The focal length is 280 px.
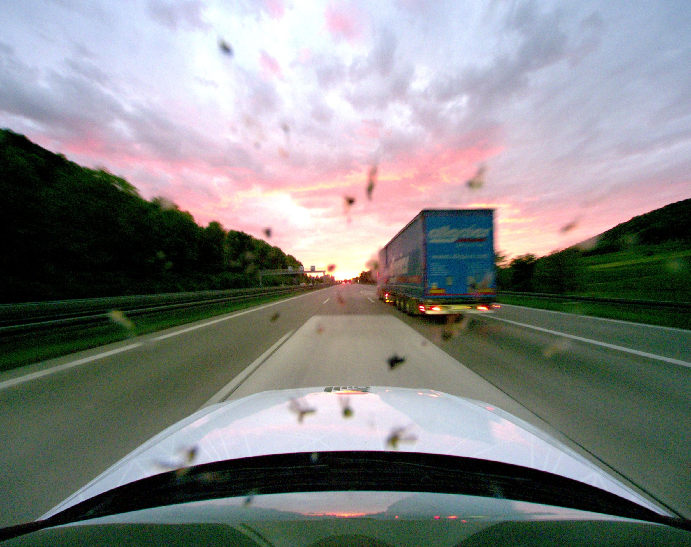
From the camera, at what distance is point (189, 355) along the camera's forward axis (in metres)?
5.85

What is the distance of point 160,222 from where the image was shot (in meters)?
60.2

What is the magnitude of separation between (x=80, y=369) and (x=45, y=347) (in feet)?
6.93

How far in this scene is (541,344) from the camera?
6.40 metres

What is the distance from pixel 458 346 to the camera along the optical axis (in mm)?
6323

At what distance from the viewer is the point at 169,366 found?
5.15m

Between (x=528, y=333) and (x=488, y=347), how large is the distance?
248 cm

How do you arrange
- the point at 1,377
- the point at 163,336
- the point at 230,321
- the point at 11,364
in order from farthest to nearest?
the point at 230,321
the point at 163,336
the point at 11,364
the point at 1,377

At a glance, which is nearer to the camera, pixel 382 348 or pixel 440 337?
pixel 382 348

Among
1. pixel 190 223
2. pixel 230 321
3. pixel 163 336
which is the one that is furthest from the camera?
pixel 190 223

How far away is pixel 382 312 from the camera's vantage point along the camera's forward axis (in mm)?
13675

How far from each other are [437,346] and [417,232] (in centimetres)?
541

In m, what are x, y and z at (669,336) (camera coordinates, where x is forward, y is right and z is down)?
(6.99, 7.99, 1.55)

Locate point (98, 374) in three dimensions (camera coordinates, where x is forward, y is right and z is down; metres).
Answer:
(4.73, -4.18, 1.69)

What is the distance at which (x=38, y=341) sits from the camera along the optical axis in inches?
261

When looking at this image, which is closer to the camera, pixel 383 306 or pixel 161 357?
pixel 161 357

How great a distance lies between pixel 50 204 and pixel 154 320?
4129 centimetres

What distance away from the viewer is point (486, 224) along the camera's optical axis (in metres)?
8.78

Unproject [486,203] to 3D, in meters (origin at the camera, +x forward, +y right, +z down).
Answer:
(8.81, 4.36, -2.12)

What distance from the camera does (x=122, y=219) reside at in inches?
1738

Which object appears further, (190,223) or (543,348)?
(190,223)

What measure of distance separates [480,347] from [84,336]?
33.2 ft

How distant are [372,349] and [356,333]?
6.37ft
